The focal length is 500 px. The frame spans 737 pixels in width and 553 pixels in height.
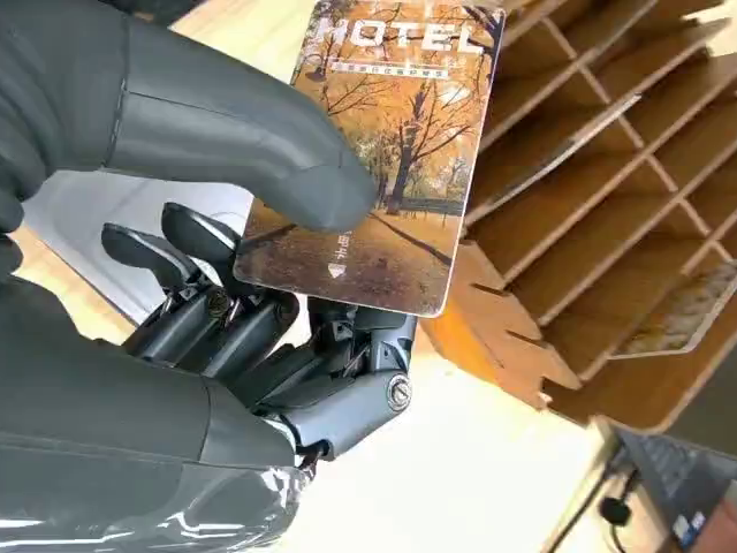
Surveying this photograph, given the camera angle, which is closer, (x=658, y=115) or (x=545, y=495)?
(x=658, y=115)

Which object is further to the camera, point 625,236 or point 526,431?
point 526,431

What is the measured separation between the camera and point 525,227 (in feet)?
0.742

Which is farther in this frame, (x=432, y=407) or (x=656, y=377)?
(x=432, y=407)

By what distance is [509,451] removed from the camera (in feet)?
1.222

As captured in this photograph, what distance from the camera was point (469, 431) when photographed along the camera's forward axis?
0.347m

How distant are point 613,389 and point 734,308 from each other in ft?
0.214

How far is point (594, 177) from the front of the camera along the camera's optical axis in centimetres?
23.0

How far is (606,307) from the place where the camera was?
24.4 centimetres

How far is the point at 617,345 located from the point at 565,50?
0.437ft

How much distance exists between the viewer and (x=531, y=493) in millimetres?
393

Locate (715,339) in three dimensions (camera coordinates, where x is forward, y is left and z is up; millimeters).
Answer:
(221, -155, -28)

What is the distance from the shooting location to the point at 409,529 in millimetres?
332

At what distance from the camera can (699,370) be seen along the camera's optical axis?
0.216 meters

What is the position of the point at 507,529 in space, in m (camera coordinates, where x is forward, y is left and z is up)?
(0.383, -0.108, -0.196)

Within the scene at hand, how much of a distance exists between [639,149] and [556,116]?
0.136ft

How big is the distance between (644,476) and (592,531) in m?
0.069

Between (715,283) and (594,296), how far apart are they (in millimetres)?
52

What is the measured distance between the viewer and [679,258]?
239 mm

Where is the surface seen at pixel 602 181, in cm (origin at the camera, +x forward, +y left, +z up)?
(22.4, -10.5, 4.3)

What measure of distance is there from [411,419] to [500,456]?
3.74 inches
